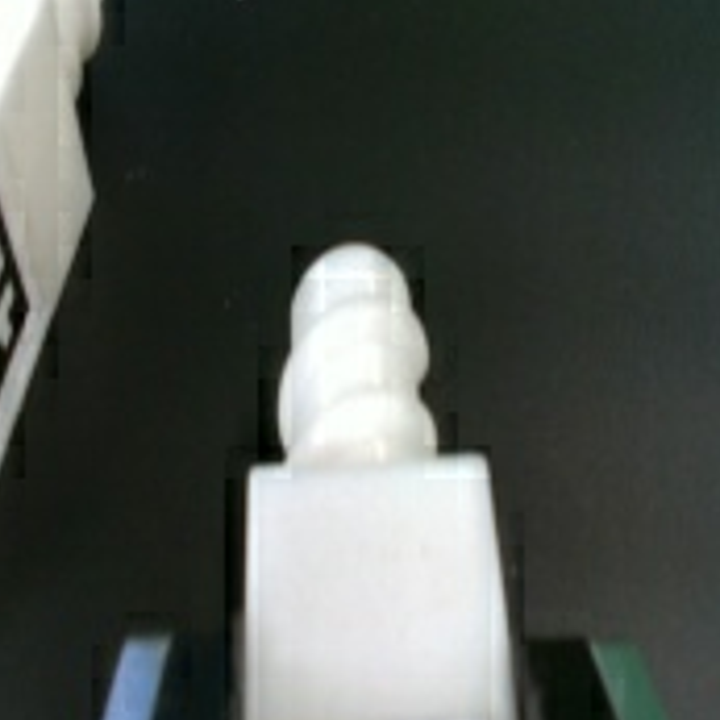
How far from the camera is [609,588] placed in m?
0.112

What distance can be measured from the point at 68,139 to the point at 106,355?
0.078 ft

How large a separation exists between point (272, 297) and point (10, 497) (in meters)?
0.050

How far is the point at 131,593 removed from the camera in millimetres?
106

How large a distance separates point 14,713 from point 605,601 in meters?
0.094

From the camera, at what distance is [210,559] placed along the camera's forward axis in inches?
4.29

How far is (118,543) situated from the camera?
4.29 inches

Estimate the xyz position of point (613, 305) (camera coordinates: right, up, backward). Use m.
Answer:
(0.050, 0.006, -0.133)

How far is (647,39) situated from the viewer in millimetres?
161

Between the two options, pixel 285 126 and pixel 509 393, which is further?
pixel 285 126

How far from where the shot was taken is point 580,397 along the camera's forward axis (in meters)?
0.125

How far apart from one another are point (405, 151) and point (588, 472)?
0.177ft

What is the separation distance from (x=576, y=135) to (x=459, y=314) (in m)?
0.041

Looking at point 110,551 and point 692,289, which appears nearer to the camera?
point 110,551

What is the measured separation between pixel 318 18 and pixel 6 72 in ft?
0.246

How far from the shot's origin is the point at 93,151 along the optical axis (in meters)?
0.139

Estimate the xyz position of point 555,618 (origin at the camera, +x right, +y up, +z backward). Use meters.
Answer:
(0.032, -0.024, -0.110)

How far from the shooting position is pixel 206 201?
13.6 cm

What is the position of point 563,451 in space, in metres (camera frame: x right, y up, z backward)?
(0.037, -0.009, -0.121)

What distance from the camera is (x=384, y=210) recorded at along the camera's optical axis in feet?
0.453

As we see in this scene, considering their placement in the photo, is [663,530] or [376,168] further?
[376,168]
